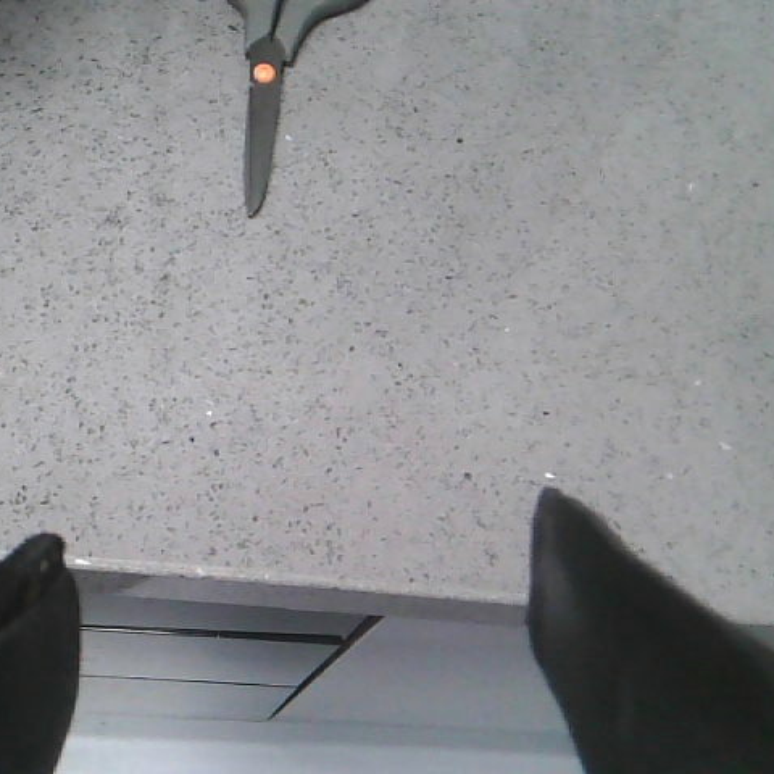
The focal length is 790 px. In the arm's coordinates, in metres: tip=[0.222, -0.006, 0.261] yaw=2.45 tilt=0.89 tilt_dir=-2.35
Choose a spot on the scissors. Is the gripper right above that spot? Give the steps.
Scissors: pixel (268, 39)
Spot straight below the gripper: (260, 721)
Offset right in the image ≈ 0.001 m
Offset up in the image ≈ 0.302 m
Image right, in the arm's axes = (cos(yaw), sin(yaw)) = (cos(2.45), sin(2.45)) = (-0.770, 0.638)
Image up, in the arm's axes = (-sin(yaw), cos(yaw)) = (-0.638, -0.770)
Move = offset right · image right + offset up · image up = 0.001 · (-0.770, 0.638) + 0.302 · (-0.638, -0.770) = (-0.193, -0.232) m
Goal = tip + move = (0.222, -0.006) + (-0.193, -0.232) = (0.029, -0.238) m
Length of the move = √((-0.193)² + (-0.232)²) = 0.302 m
Lined up (within 0.02 m)? 0.302 ≥ 0.02, so no
